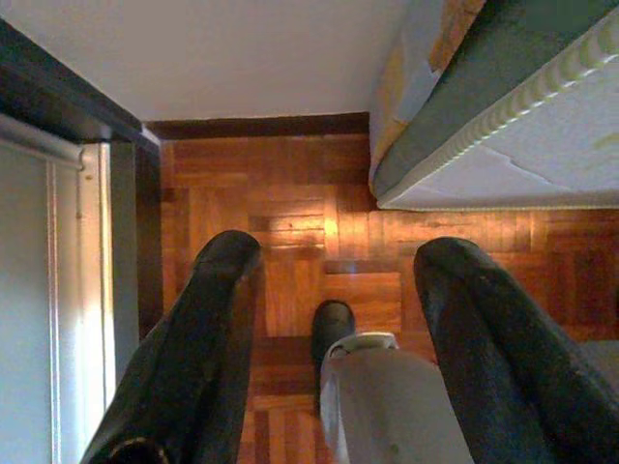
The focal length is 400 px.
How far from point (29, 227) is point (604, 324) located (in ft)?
2.82

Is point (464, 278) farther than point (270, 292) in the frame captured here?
No

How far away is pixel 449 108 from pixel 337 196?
0.40 metres

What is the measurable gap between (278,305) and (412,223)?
0.859 ft

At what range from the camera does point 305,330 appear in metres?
0.65

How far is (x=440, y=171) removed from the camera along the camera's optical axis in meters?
0.31

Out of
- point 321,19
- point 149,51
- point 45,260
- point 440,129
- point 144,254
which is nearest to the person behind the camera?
point 440,129

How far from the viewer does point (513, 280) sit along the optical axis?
7.6 centimetres

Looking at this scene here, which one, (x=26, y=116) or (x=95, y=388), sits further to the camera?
(x=95, y=388)

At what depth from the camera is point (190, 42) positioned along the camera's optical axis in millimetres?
377

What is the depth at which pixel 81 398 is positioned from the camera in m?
0.52

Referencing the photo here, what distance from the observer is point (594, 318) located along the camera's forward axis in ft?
2.13

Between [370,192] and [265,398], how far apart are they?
0.38 m

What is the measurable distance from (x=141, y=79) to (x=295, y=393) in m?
0.51

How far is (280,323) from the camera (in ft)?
2.15

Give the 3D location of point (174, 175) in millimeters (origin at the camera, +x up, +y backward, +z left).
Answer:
(95, -665, 233)

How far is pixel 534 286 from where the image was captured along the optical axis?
65.6 centimetres

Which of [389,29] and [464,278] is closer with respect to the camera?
[464,278]

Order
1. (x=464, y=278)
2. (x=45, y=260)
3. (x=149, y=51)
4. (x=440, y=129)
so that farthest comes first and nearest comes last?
(x=45, y=260), (x=149, y=51), (x=440, y=129), (x=464, y=278)

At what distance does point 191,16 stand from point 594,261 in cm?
69.4

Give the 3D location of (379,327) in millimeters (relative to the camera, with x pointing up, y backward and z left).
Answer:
(-158, -652, -111)

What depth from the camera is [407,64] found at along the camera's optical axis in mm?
330

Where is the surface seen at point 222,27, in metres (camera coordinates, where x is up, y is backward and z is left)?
(0.183, -0.351, 0.080)
